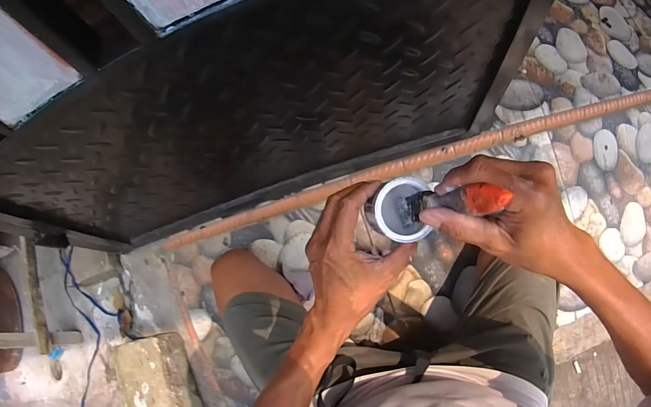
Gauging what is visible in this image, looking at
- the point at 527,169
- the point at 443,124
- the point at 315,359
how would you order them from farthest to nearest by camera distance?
1. the point at 443,124
2. the point at 315,359
3. the point at 527,169

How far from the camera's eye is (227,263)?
63.4 cm

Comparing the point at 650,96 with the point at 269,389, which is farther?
the point at 650,96

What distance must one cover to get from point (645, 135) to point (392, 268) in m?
0.72

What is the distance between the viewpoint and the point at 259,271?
2.124 feet

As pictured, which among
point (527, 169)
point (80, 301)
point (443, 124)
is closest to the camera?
point (527, 169)

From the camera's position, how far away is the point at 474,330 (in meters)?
0.51

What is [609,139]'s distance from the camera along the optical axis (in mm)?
631

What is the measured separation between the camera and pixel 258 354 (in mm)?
536

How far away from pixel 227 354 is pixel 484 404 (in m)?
0.53

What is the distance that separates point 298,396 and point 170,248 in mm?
492

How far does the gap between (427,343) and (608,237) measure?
0.44m

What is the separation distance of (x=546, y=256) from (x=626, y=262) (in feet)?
2.06

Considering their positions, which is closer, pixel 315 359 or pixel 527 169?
pixel 527 169

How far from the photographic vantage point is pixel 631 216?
61.7 centimetres

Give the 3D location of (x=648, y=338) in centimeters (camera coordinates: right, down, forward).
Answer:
(26.7, 11.5, 22.2)

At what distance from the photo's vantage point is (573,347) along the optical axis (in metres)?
0.64

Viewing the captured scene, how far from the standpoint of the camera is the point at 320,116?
457mm

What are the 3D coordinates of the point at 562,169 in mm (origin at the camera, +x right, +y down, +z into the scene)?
(459, -70, 647)

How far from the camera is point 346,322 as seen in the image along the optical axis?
338 millimetres

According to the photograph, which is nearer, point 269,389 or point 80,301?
point 269,389

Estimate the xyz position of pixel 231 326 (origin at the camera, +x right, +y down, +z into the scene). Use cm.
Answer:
(-15.6, 19.5, 58.6)

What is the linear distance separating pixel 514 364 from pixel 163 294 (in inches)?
27.03
